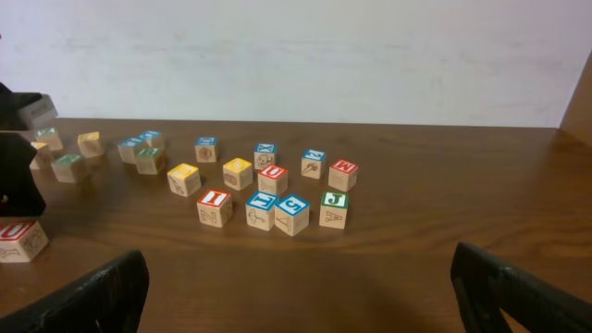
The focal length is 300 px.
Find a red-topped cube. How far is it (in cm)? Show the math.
Location: (18, 239)
Edge pixels: (23, 222), (25, 261)
Span in the image = √((25 - 23)² + (261 - 222)²) = 39 px
Physical span ≈ 4.0 cm
Distance = focal length × physical span / span in the image = 300 × 4.0 / 39 = 30.8 cm
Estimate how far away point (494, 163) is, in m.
0.484
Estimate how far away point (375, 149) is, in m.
0.520
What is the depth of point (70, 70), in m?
0.572
